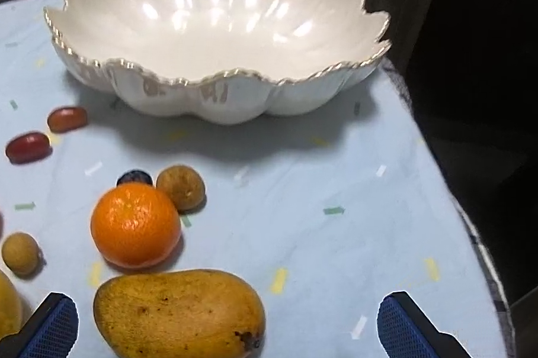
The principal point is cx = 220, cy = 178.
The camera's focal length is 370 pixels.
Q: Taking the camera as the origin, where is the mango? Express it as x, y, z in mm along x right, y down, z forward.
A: [-16, 53, 138]
